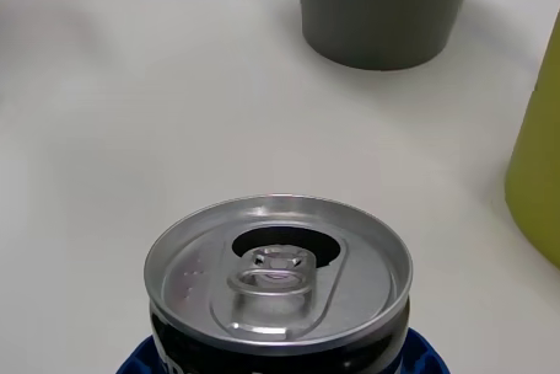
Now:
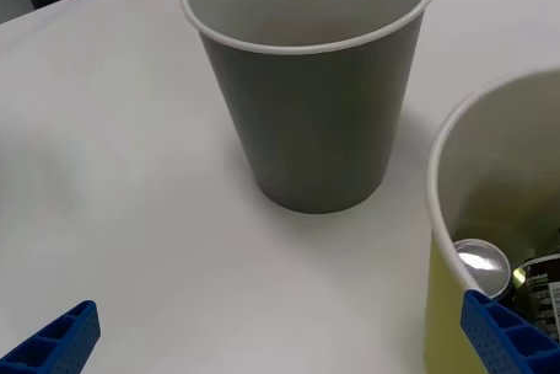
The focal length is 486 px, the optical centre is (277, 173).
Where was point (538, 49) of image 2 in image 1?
out of view
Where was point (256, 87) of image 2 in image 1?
out of view
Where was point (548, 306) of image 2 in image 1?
out of view
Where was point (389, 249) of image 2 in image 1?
[458, 104]
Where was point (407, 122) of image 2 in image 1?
[466, 0]
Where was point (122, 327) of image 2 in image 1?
[163, 161]
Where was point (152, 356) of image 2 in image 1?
[200, 188]
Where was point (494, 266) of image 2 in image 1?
out of view
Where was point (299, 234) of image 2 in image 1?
[357, 88]
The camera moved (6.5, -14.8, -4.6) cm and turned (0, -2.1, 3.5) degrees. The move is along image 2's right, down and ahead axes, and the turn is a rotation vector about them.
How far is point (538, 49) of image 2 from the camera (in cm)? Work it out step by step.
Same point in image 1: out of view, so can't triangulate
Estimated depth: about 63.7 cm
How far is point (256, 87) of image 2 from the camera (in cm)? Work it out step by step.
Same point in image 1: out of view, so can't triangulate
Estimated depth: about 37.3 cm
